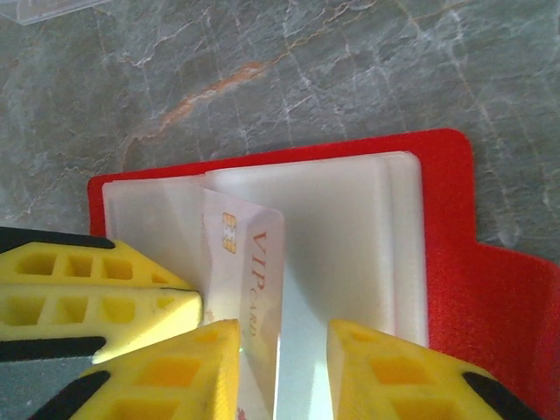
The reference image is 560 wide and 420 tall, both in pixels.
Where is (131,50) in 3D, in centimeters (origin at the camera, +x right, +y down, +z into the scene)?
(-6.7, -6.9, 14.9)

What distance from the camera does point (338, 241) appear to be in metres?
0.10

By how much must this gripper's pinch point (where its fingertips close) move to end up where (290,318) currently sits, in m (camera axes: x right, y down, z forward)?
(0.002, -0.001, 0.012)

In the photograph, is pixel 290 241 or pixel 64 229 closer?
pixel 290 241

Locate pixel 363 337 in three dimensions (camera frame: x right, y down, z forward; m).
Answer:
(0.019, 0.030, 0.080)

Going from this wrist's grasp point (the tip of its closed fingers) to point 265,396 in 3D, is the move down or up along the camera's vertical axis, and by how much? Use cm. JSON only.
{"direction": "down", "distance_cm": 1.8}

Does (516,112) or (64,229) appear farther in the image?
(64,229)

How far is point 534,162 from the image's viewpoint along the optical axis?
8.0 cm

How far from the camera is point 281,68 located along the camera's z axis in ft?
0.37

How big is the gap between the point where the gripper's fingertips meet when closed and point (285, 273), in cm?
1.9

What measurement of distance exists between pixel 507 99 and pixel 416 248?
4.3 cm

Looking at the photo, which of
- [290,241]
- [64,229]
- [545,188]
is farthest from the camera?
[64,229]

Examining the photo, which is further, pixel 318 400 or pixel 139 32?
pixel 139 32

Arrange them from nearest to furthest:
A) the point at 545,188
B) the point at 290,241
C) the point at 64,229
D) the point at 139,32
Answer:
the point at 545,188 < the point at 290,241 < the point at 139,32 < the point at 64,229

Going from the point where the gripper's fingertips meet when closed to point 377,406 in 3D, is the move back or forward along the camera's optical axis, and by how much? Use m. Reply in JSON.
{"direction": "back", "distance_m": 0.039}

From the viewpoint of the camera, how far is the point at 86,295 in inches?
4.05

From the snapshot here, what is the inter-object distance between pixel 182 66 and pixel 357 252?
99mm

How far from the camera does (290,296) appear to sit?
10.5 cm

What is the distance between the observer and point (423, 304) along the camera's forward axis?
90mm

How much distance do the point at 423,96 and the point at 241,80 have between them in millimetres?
62

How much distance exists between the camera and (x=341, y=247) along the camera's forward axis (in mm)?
97

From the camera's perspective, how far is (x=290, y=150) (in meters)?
0.11

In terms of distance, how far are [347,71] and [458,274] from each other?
6.5cm

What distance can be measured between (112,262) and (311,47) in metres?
0.10

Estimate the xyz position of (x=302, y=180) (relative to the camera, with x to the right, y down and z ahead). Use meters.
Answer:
(0.006, -0.008, 0.101)

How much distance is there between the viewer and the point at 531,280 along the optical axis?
8.0 cm

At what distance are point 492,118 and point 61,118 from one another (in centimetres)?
19.6
